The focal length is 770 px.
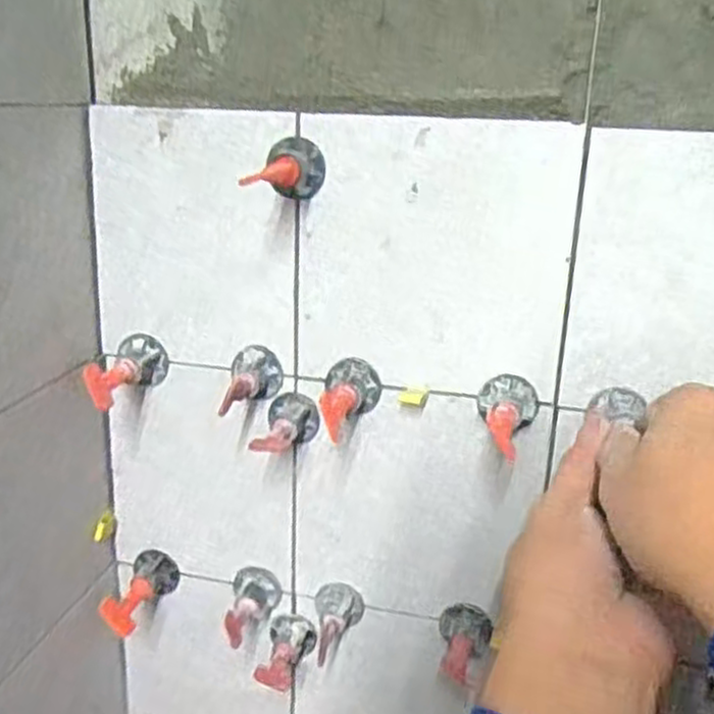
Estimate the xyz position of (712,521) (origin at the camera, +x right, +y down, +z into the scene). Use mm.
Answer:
(127, 59, 275)

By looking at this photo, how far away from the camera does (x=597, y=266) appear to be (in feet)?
1.32

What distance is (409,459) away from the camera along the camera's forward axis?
17.98 inches

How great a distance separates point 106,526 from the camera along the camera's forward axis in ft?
1.67

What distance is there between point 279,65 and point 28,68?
0.13 m

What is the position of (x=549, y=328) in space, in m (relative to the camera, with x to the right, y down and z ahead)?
(0.104, -0.015, 0.417)

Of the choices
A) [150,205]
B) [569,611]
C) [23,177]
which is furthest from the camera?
[150,205]

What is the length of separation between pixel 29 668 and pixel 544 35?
0.45 m

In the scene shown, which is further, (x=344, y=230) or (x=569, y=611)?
(x=344, y=230)

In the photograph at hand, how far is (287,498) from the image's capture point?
48.4 centimetres

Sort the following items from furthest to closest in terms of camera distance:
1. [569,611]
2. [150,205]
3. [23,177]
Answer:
[150,205] > [23,177] > [569,611]

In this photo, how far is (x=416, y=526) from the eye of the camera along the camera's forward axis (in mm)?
472

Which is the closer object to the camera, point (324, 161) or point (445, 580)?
point (324, 161)

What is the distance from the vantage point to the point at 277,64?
0.42 m

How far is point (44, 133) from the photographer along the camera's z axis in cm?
41.3

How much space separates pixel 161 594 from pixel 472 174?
34.1 cm

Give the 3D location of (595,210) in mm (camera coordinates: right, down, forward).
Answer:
(121, -75, 393)

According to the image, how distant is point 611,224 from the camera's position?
15.49 inches

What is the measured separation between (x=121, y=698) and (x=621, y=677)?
1.297 feet

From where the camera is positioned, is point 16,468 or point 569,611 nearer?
point 569,611

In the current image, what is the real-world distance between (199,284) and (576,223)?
0.22 m

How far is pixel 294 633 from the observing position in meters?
0.50
